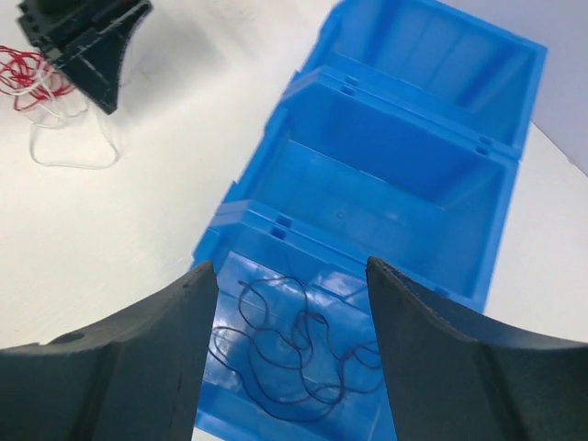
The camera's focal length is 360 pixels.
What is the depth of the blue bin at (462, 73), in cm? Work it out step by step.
Physical size ≈ 24.5 cm
Opposite edges: (325, 22), (534, 101)
Size in pixels = √((534 - 325)² + (101 - 22)²) = 223 px
Depth = focal length · physical size / size in pixels = 360 · 24.5 / 223 = 39.6 cm
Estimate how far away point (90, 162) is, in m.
0.399
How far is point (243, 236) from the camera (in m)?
0.315
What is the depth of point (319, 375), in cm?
35.1
